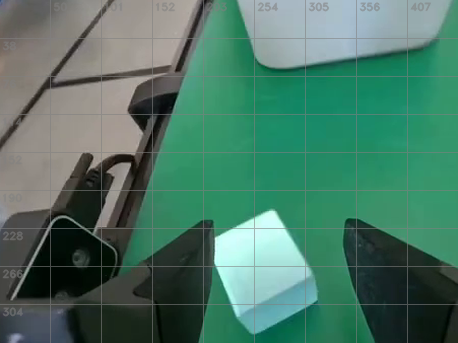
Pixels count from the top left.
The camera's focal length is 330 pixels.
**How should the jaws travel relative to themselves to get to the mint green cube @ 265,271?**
left by 0.4 cm, down by 1.6 cm, back by 0.0 cm

